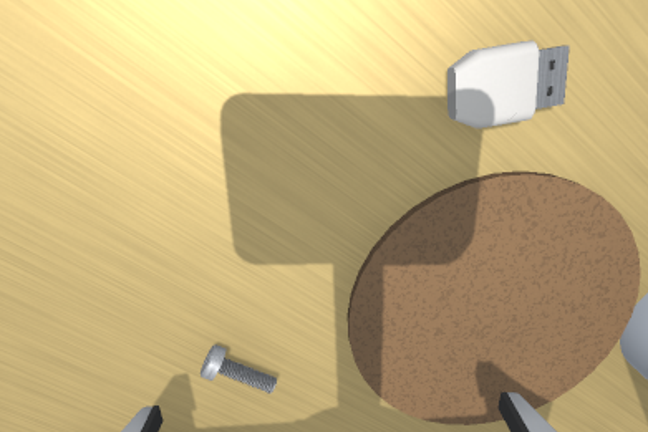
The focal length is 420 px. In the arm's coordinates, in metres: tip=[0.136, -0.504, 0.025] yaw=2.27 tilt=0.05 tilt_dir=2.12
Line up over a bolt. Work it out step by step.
Bolt: at (234, 371)
Where the gripper would land: (324, 349)
Error right in the image ≈ -0.031 m
Error up in the image ≈ 0.000 m
Image right, in the arm's axes = (cos(yaw), sin(yaw)) = (cos(2.27), sin(2.27)) = (-0.644, 0.765)
Image up, in the arm's axes = (-sin(yaw), cos(yaw)) = (-0.765, -0.644)
Move = error right * image right + error up * image up = -0.031 * (-0.644, 0.765) + 0.000 * (-0.765, -0.644) = (0.020, -0.024) m
New position = tip + move = (0.136, -0.504) + (0.020, -0.024) = (0.156, -0.528) m
Distance to move = sqrt(0.020^2 + (-0.024)^2) = 0.031 m
Lined up already (within 0.02 m)? 0.031 >= 0.02, so no
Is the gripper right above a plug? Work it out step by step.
Plug: at (506, 83)
Where the gripper would land: (324, 349)
Error right in the image ≈ 0.047 m
Error up in the image ≈ 0.087 m
Image right, in the arm's axes = (cos(yaw), sin(yaw)) = (cos(2.27), sin(2.27)) = (-0.644, 0.765)
Image up, in the arm's axes = (-sin(yaw), cos(yaw)) = (-0.765, -0.644)
Move = error right * image right + error up * image up = 0.047 * (-0.644, 0.765) + 0.087 * (-0.765, -0.644) = (-0.097, -0.020) m
New position = tip + move = (0.136, -0.504) + (-0.097, -0.020) = (0.039, -0.524) m
Distance to move = sqrt((-0.097)^2 + (-0.020)^2) = 0.099 m
Lined up (within 0.02 m)? 0.099 >= 0.02, so no
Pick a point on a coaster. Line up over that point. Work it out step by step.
Coaster: at (493, 297)
Where the gripper would land: (324, 349)
Error right in the image ≈ 0.056 m
Error up in the image ≈ 0.020 m
Image right, in the arm's axes = (cos(yaw), sin(yaw)) = (cos(2.27), sin(2.27)) = (-0.644, 0.765)
Image up, in the arm's axes = (-sin(yaw), cos(yaw)) = (-0.765, -0.644)
Move = error right * image right + error up * image up = 0.056 * (-0.644, 0.765) + 0.020 * (-0.765, -0.644) = (-0.051, 0.030) m
New position = tip + move = (0.136, -0.504) + (-0.051, 0.030) = (0.085, -0.474) m
Distance to move = sqrt((-0.051)^2 + 0.030^2) = 0.059 m
Lined up already (within 0.02 m)? 0.059 >= 0.02, so no
